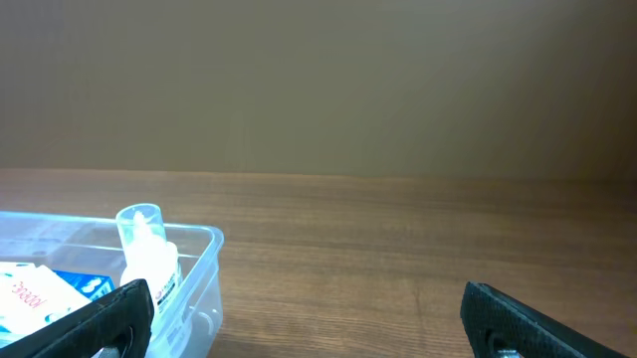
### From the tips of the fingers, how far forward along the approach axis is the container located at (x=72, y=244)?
20.1cm.

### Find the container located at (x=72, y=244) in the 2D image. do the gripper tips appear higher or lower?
Lower.

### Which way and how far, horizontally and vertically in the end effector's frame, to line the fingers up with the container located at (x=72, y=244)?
Left: 25.6cm, down: 13.1cm.

